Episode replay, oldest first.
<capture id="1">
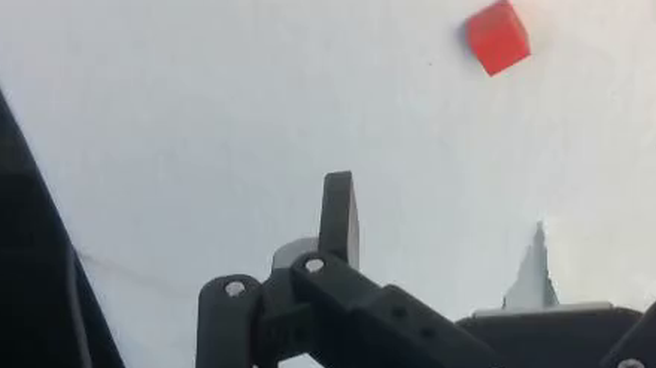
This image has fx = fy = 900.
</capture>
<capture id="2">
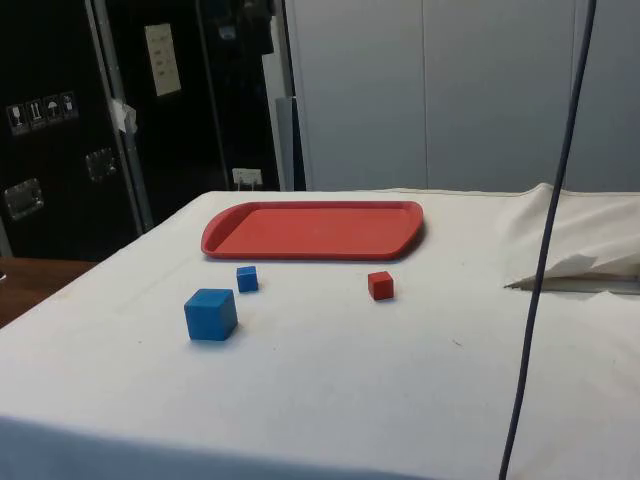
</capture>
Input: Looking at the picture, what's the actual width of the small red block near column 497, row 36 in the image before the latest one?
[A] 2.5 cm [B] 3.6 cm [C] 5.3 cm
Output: B
